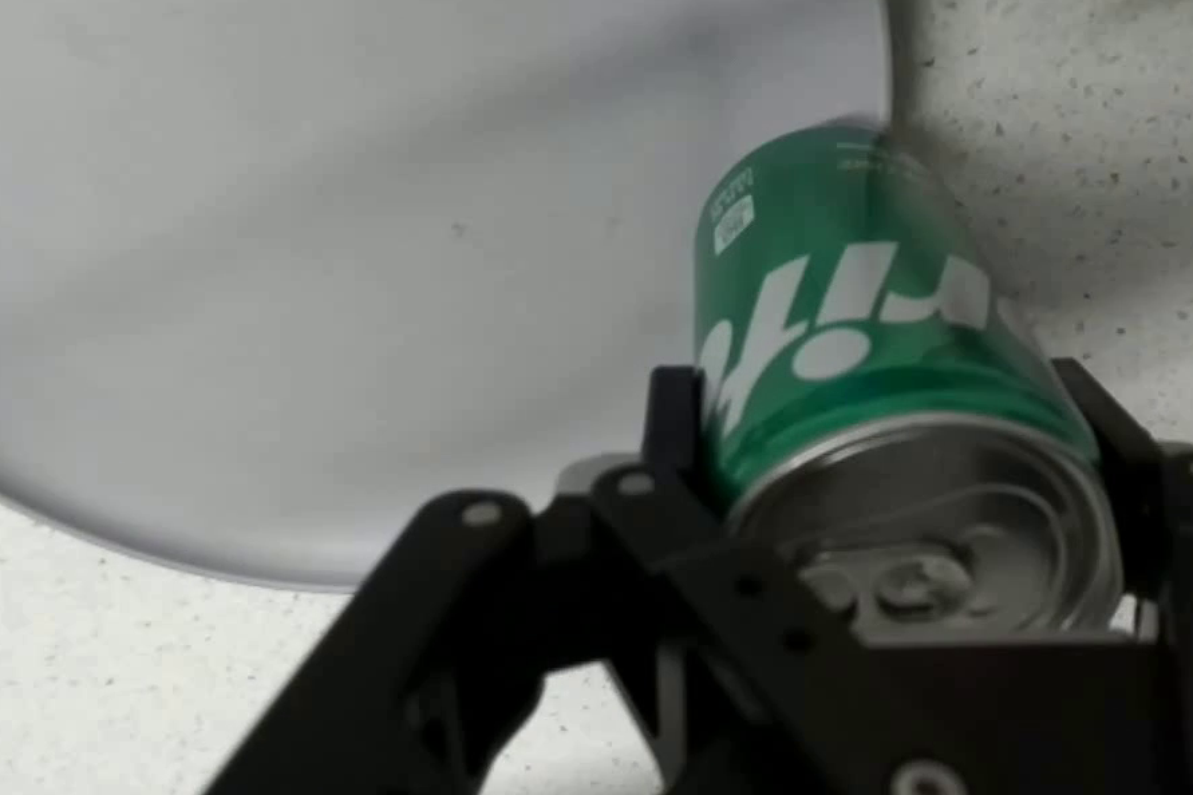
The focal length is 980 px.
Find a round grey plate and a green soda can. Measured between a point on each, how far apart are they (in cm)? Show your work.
Round grey plate: pixel (292, 107), depth ≈ 21.7 cm
Green soda can: pixel (899, 435), depth ≈ 12.6 cm
Offset in the image plane ≈ 13.0 cm
Depth offset = 21.7 - 12.6 = 9.1 cm
Straight-line distance = √(offset in the image plane² + depth offset²) = √(13.0² + 9.1²) = 15.9 cm
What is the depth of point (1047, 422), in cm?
12.8
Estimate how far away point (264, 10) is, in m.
0.206
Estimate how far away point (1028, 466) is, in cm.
12.9
